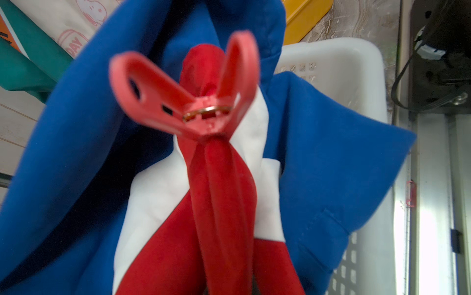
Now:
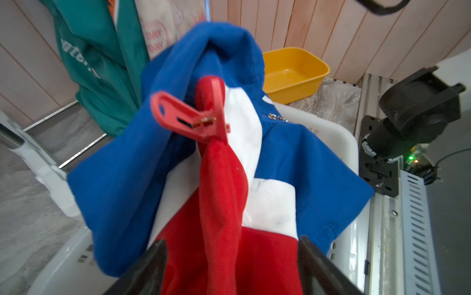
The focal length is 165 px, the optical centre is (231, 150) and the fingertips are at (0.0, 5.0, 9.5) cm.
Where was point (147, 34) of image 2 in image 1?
[68, 51]
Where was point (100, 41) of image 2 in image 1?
[35, 84]
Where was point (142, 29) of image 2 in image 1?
[62, 48]
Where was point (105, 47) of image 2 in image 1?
[45, 86]
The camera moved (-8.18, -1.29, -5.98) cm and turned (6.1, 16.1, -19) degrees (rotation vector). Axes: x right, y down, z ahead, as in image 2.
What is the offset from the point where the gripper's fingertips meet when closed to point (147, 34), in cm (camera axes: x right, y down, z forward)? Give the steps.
Match in image 1: (68, 51)
Lens distortion: small
With the camera's turn undone = (68, 51) rotated by (-6.1, -16.1, 19) degrees = (23, -24)
Disparity in x = 23 - 147 = -124 px
Pixels from centre = 23 - 231 = -208 px
Depth = (focal length * move right - pixels from centre * move ahead) / disparity = (165 * (-8.18) - (-208) * (-5.98)) / (-124) = (-1349.7 - 1243.84) / (-124) = -2593.54 / (-124) = 20.9 cm
Right of the camera ~ -10.6 cm
Down from the camera ~ -13.8 cm
Offset = (right, down, depth) - fingertips = (-10.6, -13.8, 20.9) - (0.0, 5.0, 9.5) = (-10.6, -18.8, 11.4) cm
Would closing now pinch that exact spot? no
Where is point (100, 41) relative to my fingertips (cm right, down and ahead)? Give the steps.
Match in image 1: (35, 84)
Lens distortion: small
With the camera's turn undone = (35, 84) rotated by (-6.1, -16.1, 19) degrees = (-57, -16)
Disparity in x = -57 - 100 = -157 px
Pixels from centre = -57 - 231 = -288 px
Depth = (focal length * move right - pixels from centre * move ahead) / disparity = (165 * (-8.18) - (-288) * (-5.98)) / (-157) = (-1349.7 - 1722.24) / (-157) = -3071.94 / (-157) = 19.6 cm
Right of the camera ~ -15.5 cm
Down from the camera ~ -12.1 cm
Offset = (right, down, depth) - fingertips = (-15.5, -12.1, 19.6) - (0.0, 5.0, 9.5) = (-15.5, -17.1, 10.1) cm
Would closing now pinch that exact spot? no
